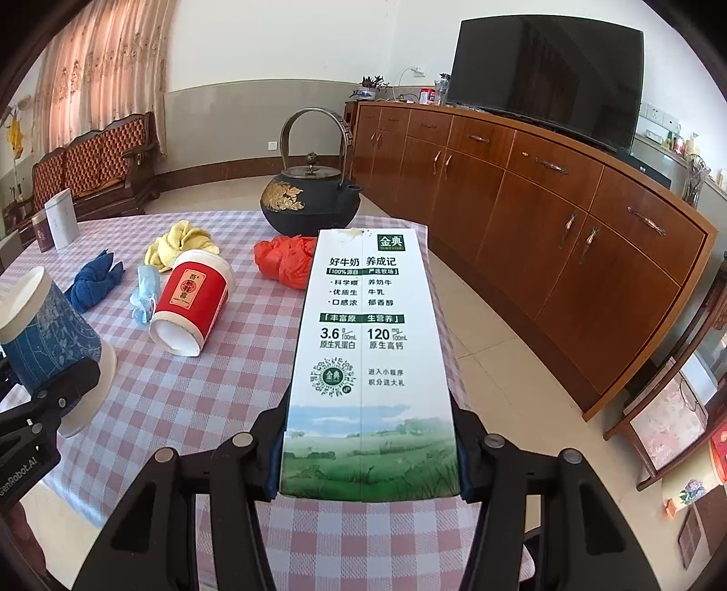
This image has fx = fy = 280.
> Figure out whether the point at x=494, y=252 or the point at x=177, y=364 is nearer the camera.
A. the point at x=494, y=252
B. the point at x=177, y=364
B
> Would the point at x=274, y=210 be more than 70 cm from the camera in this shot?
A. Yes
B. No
B
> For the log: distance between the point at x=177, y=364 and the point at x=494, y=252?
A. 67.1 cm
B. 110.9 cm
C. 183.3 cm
B
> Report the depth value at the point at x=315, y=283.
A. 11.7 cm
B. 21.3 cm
A
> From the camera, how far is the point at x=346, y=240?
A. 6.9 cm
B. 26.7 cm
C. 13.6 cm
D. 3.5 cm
C
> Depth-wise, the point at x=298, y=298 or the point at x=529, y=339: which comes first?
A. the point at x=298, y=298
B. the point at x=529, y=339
A
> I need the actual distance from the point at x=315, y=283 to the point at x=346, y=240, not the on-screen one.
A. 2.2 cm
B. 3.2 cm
B
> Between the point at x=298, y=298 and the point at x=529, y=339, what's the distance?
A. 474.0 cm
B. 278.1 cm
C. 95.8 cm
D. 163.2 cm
C
